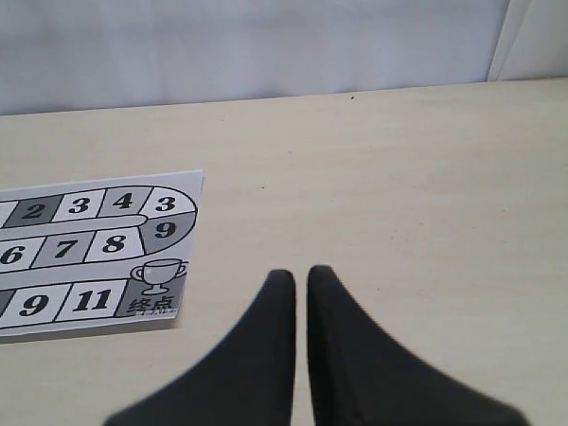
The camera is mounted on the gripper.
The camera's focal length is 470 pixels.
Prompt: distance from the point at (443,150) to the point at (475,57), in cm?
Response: The direct distance between the point at (443,150) and the point at (475,57) works out to 20.5cm.

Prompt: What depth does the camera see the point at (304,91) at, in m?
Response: In camera coordinates, the point at (304,91) has a depth of 0.674m.

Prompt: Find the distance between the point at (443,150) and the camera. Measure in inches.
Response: Relative to the camera, the point at (443,150) sits at a depth of 20.8in.

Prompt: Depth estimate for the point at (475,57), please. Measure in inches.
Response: The point at (475,57) is at a depth of 25.4in.

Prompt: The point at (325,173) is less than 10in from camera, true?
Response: No

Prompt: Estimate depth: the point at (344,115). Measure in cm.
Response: Measured from the camera, the point at (344,115) is 61.5cm away.

